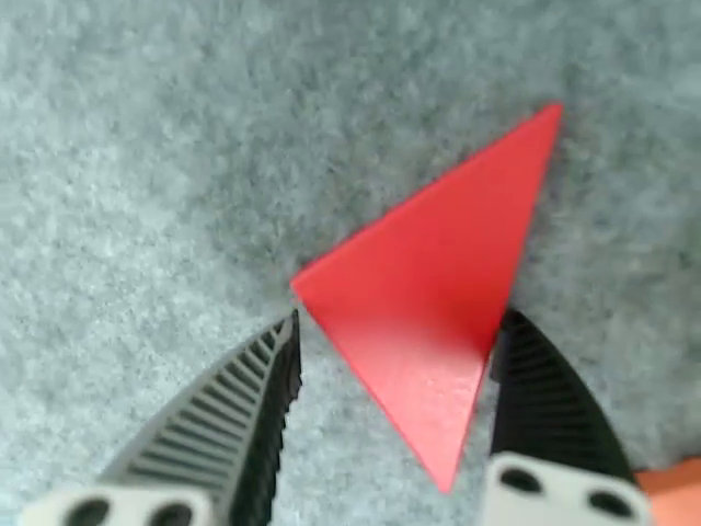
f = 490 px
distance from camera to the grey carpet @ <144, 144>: 4 inches
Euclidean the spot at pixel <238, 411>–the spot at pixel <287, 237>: 2 inches
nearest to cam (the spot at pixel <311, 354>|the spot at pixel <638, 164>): the spot at pixel <638, 164>
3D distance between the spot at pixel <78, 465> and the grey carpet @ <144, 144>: 4 inches
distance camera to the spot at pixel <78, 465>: 6 inches
